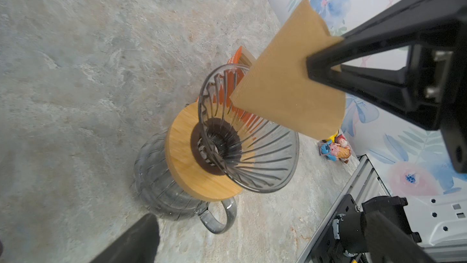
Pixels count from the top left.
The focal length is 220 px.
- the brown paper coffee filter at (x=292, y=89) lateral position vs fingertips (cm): 2.2 to the right
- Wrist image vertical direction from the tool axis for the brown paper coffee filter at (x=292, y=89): up
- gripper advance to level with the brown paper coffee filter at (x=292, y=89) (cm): 8.6
